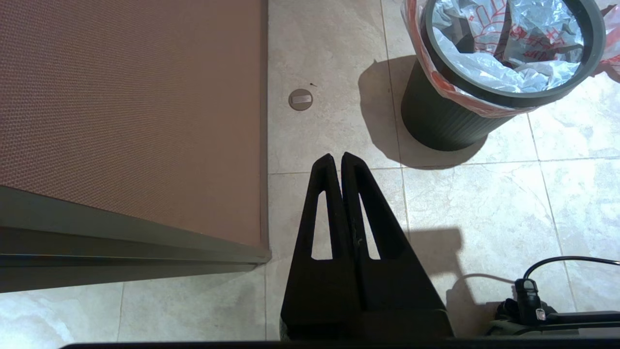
### Find the real distance, not the image one, between pixel (225, 299) and the bin at (445, 121). Answer in inches.
22.0

### Who's farther from the camera here, the bin at (445, 121) or pixel (127, 74)?
bin at (445, 121)

### What's the distance from my viewpoint to pixel (226, 145)? Answer in inches.
17.6

### Tell me the distance from the viewpoint to pixel (414, 166). Answer in inches.
27.6

### How far does pixel (564, 184) lie from the point of view of this shot? Answer in inches.
26.4

